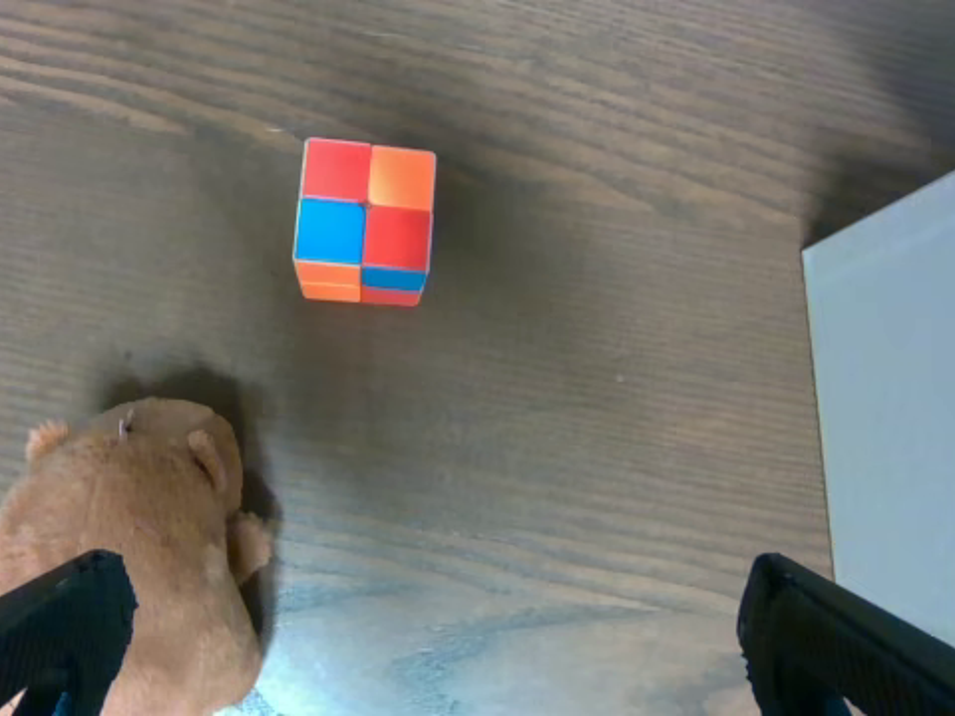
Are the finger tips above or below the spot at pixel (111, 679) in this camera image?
The finger tips appear above the spot at pixel (111, 679) in the camera image.
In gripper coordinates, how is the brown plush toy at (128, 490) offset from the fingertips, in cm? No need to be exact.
You'd move 9 cm left, 5 cm down and 8 cm forward.
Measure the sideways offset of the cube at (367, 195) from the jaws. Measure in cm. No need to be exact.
About 2 cm left, I think.
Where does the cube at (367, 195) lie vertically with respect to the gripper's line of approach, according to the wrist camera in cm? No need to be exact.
2 cm up in the wrist view.
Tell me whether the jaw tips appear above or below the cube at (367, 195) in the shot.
In the shot, the jaw tips are below the cube at (367, 195).
